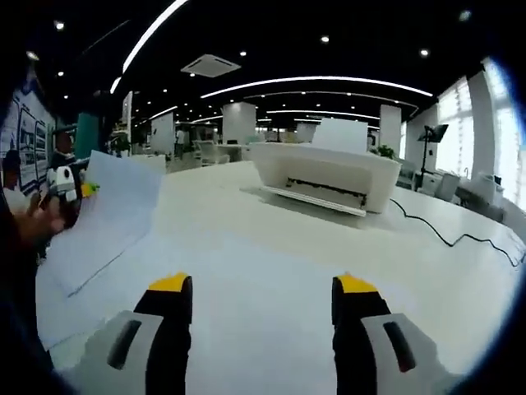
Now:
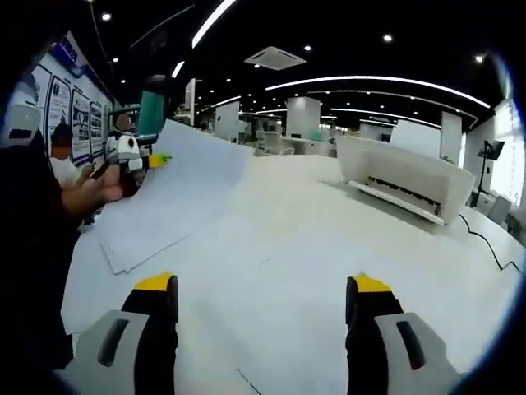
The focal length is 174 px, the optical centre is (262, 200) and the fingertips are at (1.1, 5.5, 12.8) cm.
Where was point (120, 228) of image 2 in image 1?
[65, 255]
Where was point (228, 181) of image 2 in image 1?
[149, 201]
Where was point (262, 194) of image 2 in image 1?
[177, 211]
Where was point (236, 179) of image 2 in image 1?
[155, 200]
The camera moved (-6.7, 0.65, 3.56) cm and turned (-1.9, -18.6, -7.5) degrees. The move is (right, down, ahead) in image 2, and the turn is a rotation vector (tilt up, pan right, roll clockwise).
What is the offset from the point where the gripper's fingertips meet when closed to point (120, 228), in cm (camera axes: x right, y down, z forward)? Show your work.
Match in image 1: (65, 255)
Lens distortion: too large to triangulate
Estimated depth ~ 21.1 cm
Right of the camera ~ -23.3 cm
Down from the camera ~ 4.6 cm
Offset = (right, down, depth) - fingertips = (-23.3, 4.6, 21.1) - (1.1, 5.5, 12.8) = (-24.4, -0.9, 8.3) cm
Between the fingers? no
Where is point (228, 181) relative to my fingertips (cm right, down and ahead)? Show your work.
Match in image 1: (149, 201)
Lens distortion: too large to triangulate
Estimated depth ~ 32.9 cm
Right of the camera = (x - centre x) * depth / focal length = (228 - 262) * 32.9 / 174 = -6.4 cm
Down from the camera = (y - centre y) * depth / focal length = (181 - 200) * 32.9 / 174 = -3.6 cm
Offset = (right, down, depth) - fingertips = (-6.4, -3.6, 32.9) - (1.1, 5.5, 12.8) = (-7.5, -9.1, 20.1) cm
Between the fingers? no
